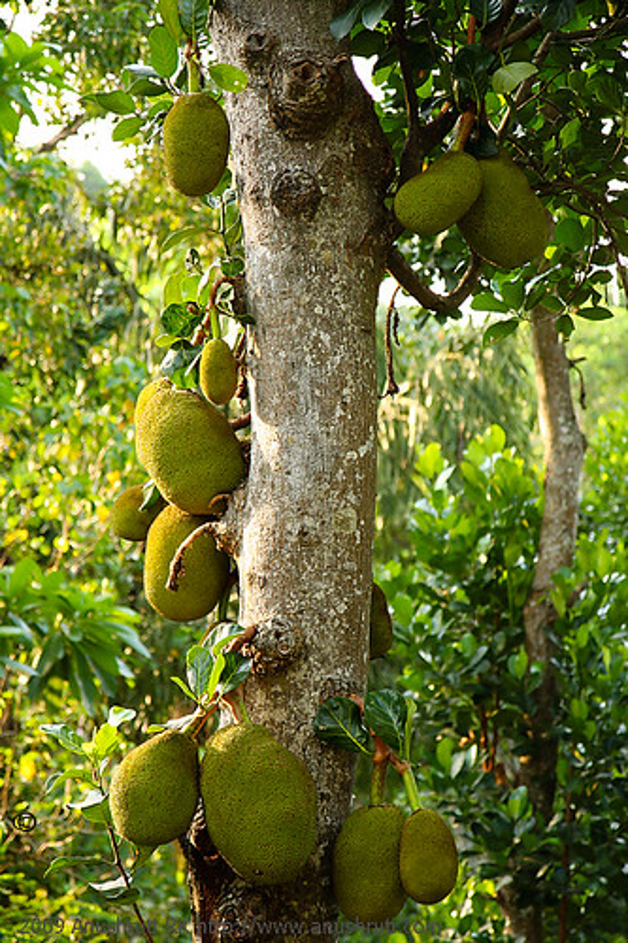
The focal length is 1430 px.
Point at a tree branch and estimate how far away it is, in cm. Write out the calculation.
Location: (427, 293)
Edge pixels: (391, 274), (470, 291)
Apparent span = √((470 − 391)² + (291 − 274)²) = 81 px
True span ≈ 19.1 cm
Distance = focal length × true span / apparent span = 1430 × 19.1 / 81 = 337.2 cm
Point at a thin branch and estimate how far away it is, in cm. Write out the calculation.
Location: (389, 349)
Edge pixels: (389, 395), (396, 285)
Apparent span = √((396 − 389)² + (395 − 285)²) = 110 px
True span ≈ 26.5 cm
Distance = focal length × true span / apparent span = 1430 × 26.5 / 110 = 344.5 cm
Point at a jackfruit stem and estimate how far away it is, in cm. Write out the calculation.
Location: (380, 772)
Edge pixels: (376, 804), (381, 740)
Apparent span = √((381 − 376)² + (804 − 740)²) = 64 px
True span ≈ 13.4 cm
Distance = focal length × true span / apparent span = 1430 × 13.4 / 64 = 299.4 cm
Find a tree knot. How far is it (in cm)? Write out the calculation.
Location: (304, 95)
Edge pixels: (300, 136), (308, 57)
Apparent span = √((308 − 300)² + (136 − 57)²) = 79 px
True span ≈ 16.8 cm
Distance = focal length × true span / apparent span = 1430 × 16.8 / 79 = 304.1 cm
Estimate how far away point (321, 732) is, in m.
2.850
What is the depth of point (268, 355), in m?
3.035
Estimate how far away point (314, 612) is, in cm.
291.0
